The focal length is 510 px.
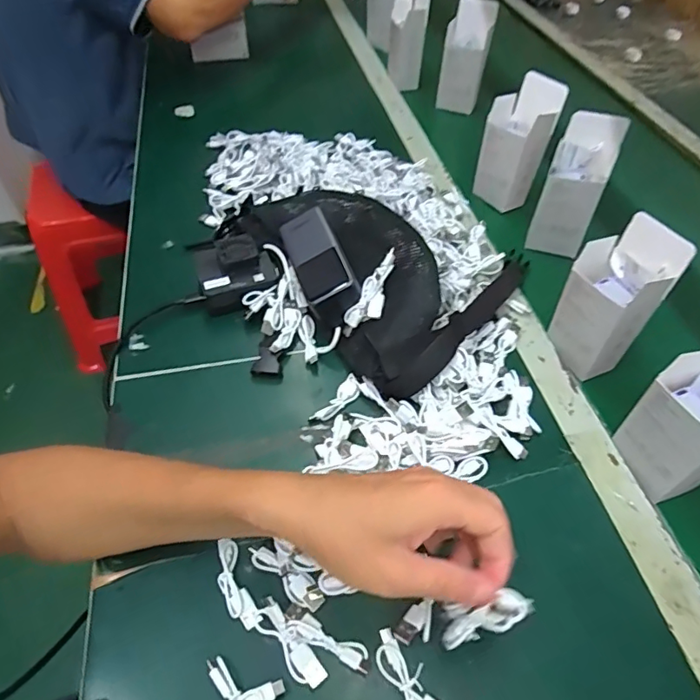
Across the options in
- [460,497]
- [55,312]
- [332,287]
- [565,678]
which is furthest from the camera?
[55,312]

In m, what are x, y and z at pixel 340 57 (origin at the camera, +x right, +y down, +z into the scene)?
(-0.021, -0.628, 1.087)

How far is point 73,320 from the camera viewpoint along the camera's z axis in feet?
4.06

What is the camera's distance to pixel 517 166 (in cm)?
63.6

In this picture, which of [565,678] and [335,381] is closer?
[565,678]

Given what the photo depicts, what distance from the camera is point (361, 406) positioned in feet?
1.54

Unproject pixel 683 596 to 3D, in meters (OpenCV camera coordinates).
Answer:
(0.245, 0.181, 0.372)

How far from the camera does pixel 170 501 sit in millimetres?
323

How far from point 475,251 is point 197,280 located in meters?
0.32

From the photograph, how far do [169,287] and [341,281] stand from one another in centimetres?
19.6

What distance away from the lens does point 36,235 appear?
1078 mm

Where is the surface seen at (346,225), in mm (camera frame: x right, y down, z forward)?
(-4, -147, 596)

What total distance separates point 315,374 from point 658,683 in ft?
1.16

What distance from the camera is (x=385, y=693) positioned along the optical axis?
1.091 ft

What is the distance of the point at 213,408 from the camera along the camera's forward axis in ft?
1.54

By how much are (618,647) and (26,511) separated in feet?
1.37

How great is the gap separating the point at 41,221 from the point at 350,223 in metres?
0.80

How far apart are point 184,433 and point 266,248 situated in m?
0.23

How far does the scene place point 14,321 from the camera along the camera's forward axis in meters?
1.41

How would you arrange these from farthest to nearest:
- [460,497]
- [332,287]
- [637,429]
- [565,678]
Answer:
[332,287]
[637,429]
[565,678]
[460,497]

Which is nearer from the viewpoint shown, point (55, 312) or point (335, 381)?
point (335, 381)

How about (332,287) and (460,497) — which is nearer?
(460,497)

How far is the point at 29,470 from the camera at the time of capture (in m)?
0.36
